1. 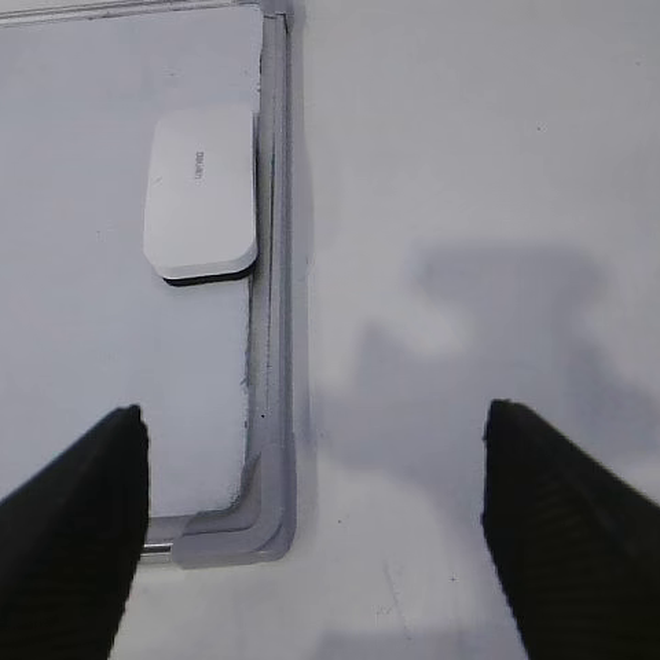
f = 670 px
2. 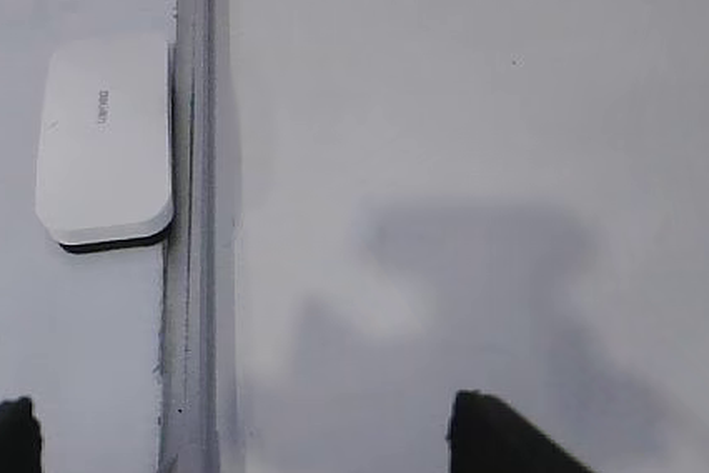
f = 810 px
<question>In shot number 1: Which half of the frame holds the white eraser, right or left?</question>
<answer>Left.</answer>
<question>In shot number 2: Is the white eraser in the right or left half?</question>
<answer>Left.</answer>
